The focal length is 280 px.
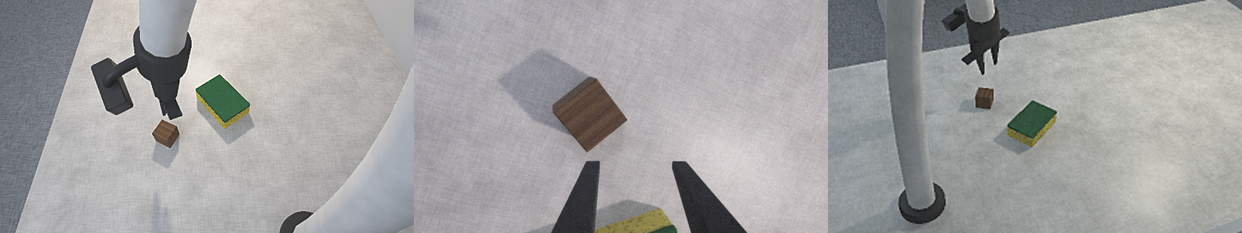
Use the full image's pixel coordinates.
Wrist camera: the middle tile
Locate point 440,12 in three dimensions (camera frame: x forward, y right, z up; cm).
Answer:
(19.1, -12.5, 7.2)

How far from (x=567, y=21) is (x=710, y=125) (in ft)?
0.520

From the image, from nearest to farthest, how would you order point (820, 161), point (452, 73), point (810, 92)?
point (452, 73) < point (810, 92) < point (820, 161)

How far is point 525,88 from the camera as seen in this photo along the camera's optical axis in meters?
0.214

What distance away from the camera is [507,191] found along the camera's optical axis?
0.739 ft

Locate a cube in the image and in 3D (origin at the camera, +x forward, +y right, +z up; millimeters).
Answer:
(589,113), at (192, -22, 2)

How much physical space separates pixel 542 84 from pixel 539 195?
0.093 metres

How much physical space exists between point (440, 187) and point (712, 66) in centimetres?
24.7

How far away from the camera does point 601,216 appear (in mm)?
250

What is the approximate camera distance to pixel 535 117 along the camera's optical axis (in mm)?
220

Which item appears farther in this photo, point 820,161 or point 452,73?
point 820,161

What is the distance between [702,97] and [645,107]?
0.056m

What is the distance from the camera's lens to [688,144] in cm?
25.9

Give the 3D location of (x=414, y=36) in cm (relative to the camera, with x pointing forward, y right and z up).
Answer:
(19.0, -14.2, 5.5)

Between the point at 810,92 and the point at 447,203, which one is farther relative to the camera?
the point at 810,92

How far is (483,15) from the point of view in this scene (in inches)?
7.79

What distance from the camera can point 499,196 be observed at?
224 mm

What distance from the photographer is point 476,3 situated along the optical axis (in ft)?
0.642
